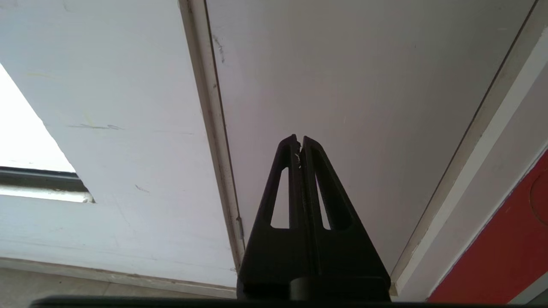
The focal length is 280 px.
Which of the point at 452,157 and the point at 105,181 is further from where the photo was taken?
the point at 105,181

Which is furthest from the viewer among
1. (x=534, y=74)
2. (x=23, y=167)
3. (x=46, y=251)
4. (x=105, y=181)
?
(x=46, y=251)

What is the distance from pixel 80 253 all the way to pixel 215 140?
0.875 m

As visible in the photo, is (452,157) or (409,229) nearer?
(452,157)

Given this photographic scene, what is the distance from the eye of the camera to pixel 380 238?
82.0 cm

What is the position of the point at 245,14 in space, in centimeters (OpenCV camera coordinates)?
(-4.9, -23.7, 46.9)

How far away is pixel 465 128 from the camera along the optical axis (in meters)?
0.554

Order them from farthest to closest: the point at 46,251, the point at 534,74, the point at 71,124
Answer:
the point at 46,251
the point at 71,124
the point at 534,74

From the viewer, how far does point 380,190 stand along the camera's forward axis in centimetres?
69.3

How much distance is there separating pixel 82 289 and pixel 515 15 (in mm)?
1590

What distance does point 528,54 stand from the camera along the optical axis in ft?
1.481

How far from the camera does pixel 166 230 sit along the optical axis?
0.882 metres

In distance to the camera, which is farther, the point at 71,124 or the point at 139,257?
the point at 139,257

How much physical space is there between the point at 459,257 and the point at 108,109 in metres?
0.957

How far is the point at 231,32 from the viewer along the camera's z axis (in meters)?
0.491

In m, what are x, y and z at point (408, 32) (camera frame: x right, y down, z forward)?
(0.219, -0.201, 0.455)

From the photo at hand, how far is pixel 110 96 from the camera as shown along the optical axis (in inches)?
22.77

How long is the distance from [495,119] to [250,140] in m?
0.485

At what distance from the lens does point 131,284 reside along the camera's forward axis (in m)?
1.162

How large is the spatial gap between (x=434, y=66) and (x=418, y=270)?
0.636 meters

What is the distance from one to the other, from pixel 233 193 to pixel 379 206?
0.389 meters

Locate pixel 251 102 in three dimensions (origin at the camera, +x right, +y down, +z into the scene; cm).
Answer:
(-4.9, -11.1, 57.6)

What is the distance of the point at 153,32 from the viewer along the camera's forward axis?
0.480m
